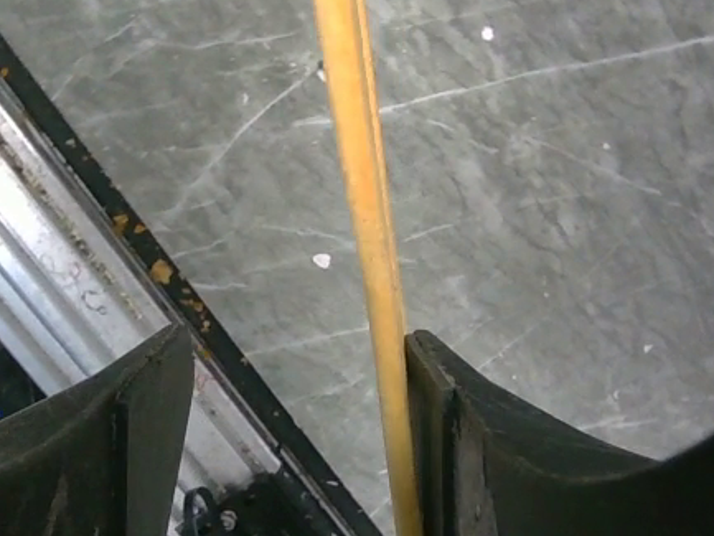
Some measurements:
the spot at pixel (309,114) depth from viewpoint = 367 mm.
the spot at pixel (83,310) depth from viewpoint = 377 mm.
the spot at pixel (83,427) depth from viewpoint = 84 mm.
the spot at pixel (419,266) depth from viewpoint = 396 mm.
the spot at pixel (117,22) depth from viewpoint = 344 mm.
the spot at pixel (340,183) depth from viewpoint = 379 mm.
